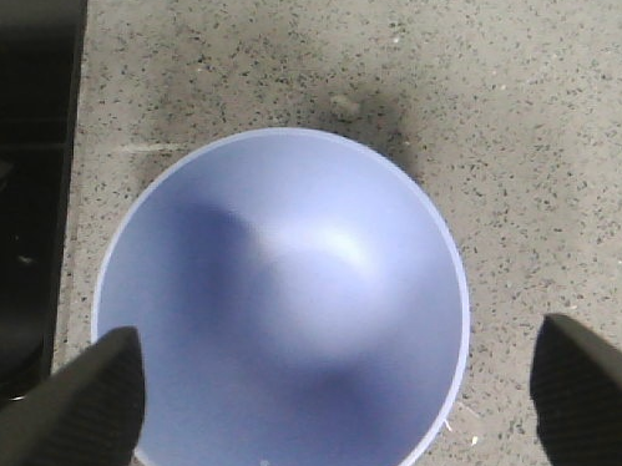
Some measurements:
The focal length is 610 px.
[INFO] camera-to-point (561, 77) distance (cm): 30.5
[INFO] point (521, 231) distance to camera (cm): 29.7
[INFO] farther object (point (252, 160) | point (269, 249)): point (269, 249)
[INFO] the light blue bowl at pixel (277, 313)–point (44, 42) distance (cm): 21.1
